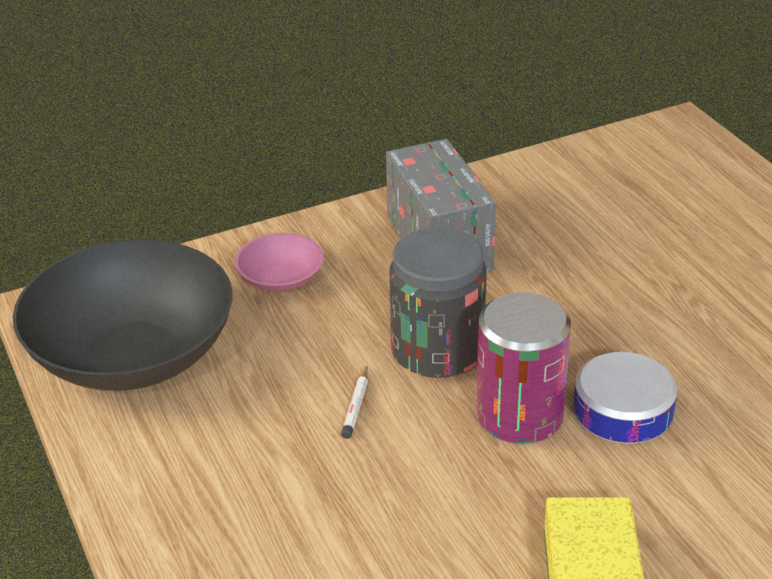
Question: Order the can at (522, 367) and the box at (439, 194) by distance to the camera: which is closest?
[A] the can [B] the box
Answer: A

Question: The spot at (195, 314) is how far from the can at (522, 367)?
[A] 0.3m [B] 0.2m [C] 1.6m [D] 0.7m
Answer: A

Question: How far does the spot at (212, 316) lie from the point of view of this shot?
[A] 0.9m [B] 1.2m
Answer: B

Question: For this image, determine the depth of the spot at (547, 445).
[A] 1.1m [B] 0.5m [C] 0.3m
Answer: A

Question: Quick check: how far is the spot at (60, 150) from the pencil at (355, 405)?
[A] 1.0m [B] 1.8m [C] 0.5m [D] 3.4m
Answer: B

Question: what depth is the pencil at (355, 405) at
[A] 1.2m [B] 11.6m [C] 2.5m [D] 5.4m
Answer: A

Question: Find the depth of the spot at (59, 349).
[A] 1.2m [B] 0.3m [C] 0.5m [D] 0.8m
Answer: A

